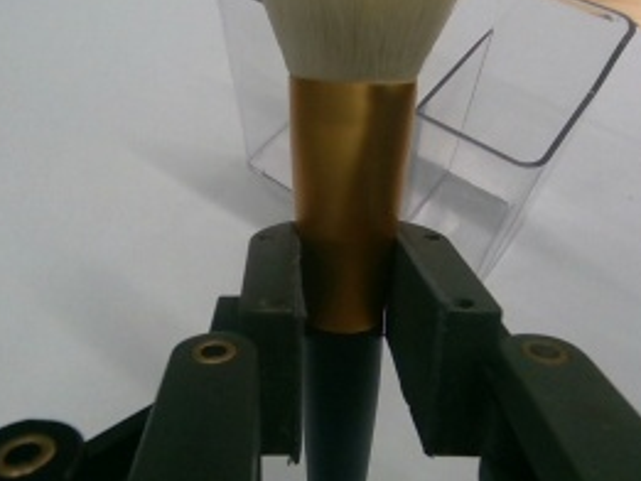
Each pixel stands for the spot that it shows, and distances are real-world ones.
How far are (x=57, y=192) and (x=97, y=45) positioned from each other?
0.376 feet

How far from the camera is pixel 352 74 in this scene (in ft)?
0.249

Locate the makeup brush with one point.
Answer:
(352, 160)

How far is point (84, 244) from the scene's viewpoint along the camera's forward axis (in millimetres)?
244

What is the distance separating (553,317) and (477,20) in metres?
0.122

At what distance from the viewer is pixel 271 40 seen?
185 millimetres

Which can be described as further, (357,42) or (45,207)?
(45,207)

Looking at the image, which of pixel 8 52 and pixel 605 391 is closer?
pixel 605 391

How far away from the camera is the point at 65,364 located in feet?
0.698

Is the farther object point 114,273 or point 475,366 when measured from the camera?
point 114,273

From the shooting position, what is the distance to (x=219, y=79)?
304mm

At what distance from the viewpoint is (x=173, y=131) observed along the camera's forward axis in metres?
0.282

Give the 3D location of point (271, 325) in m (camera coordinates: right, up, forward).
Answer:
(-0.007, -0.012, 0.072)

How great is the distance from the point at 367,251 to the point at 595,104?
0.255 m

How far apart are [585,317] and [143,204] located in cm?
20.4

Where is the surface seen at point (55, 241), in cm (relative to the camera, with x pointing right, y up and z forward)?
(-12.5, -0.1, 24.5)

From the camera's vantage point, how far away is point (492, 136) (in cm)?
23.2

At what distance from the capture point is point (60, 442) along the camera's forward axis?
5.7cm
